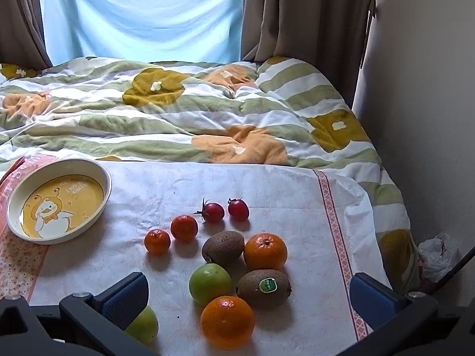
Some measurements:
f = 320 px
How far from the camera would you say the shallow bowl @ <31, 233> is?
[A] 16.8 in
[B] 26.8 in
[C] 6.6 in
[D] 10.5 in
[A] 16.8 in
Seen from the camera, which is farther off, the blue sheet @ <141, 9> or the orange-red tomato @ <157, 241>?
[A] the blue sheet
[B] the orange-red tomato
[A] the blue sheet
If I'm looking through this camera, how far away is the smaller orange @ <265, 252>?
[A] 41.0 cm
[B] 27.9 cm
[A] 41.0 cm
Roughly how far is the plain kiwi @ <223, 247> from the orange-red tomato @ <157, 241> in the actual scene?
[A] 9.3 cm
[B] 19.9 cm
[A] 9.3 cm
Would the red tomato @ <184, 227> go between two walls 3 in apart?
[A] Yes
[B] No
[A] Yes
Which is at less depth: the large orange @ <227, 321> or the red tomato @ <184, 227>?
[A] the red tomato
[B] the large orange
[B] the large orange
